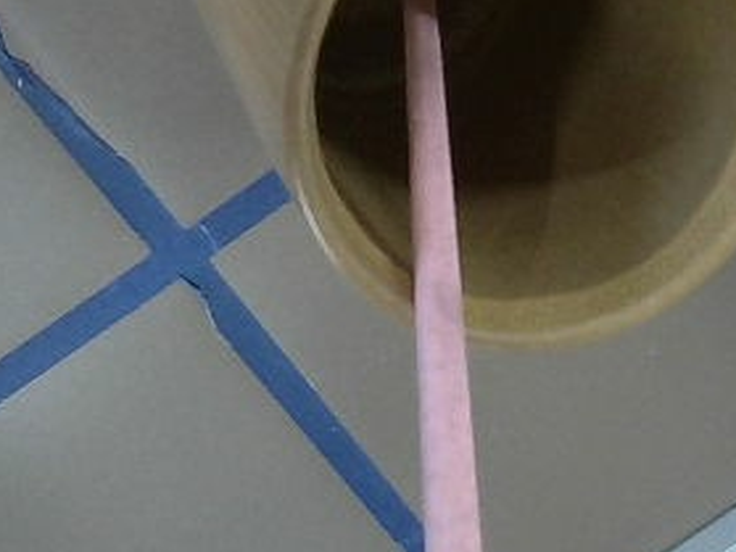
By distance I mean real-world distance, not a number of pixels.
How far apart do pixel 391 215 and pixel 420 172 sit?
14mm

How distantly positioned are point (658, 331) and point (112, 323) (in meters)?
0.158

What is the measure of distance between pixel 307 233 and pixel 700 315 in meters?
0.124

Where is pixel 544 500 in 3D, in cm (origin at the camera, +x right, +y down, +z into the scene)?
(5.5, 6.9, 37.9)

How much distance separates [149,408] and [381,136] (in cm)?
11.7

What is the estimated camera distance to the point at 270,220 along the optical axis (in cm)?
31.3

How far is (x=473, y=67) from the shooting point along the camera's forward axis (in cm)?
26.8

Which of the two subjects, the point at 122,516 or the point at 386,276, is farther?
the point at 122,516

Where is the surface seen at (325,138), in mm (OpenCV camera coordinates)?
(-8, -27, 244)

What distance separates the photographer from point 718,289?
0.359m

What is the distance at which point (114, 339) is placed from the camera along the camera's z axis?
1.039 ft

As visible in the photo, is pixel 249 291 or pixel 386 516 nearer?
pixel 249 291

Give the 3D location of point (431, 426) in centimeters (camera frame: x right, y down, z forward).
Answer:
(0.9, 2.2, 17.6)

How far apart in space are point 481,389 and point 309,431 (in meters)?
0.051

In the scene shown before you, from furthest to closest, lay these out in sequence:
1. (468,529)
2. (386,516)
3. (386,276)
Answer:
(386,516) > (386,276) > (468,529)

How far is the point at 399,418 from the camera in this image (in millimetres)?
351

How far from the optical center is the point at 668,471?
387 mm

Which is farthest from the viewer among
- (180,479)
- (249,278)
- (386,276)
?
(180,479)

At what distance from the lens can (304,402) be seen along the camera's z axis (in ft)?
1.116

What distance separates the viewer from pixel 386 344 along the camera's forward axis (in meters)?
0.339

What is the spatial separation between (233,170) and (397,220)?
10.5 centimetres

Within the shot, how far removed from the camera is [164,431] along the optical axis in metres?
0.333

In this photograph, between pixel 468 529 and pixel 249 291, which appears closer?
pixel 468 529
